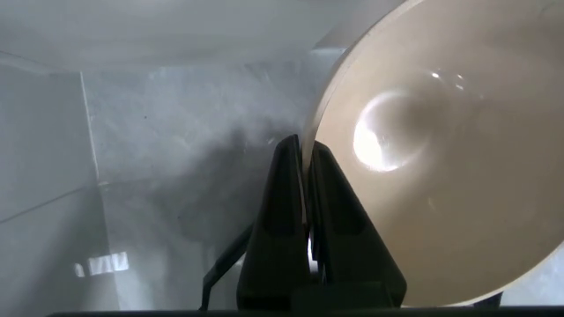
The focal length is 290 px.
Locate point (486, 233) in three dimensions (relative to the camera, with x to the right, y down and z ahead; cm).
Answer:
(10.4, 3.6, 14.4)

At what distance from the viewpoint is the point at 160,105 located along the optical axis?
0.562 m

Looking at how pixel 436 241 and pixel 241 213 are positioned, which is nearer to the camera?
pixel 436 241

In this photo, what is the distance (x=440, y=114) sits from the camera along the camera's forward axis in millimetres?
150

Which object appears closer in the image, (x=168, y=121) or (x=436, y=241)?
(x=436, y=241)

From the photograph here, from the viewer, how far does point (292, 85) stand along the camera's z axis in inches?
23.53

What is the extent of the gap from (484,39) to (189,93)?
0.526 m

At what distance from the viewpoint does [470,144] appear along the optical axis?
0.500 feet

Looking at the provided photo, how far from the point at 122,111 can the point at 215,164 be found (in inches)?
8.08

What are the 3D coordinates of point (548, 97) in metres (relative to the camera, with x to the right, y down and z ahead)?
(0.121, -0.030, 0.129)

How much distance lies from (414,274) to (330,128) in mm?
82

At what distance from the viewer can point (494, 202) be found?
0.147 m

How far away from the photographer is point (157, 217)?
0.616 meters

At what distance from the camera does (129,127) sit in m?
0.563

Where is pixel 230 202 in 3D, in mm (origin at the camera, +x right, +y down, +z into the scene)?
(-114, 89, 635)

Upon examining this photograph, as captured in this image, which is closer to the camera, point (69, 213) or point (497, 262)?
point (497, 262)

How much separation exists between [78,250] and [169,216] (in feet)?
0.558

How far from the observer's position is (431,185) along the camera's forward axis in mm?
157

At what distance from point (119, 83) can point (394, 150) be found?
21.70 inches

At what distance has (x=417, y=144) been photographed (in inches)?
6.12

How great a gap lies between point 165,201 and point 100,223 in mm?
131
